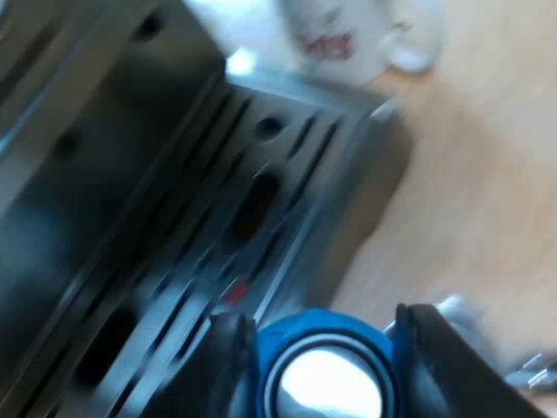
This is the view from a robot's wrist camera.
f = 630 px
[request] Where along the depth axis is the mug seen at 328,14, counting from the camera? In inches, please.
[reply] It's about 16.0in away.
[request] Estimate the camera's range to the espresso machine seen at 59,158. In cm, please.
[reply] Around 34.1cm.
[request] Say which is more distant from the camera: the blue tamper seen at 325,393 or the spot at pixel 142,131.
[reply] That would be the spot at pixel 142,131.
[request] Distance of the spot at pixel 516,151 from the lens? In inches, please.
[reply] I'd estimate 15.9in.
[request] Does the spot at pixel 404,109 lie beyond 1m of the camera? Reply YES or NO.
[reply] NO
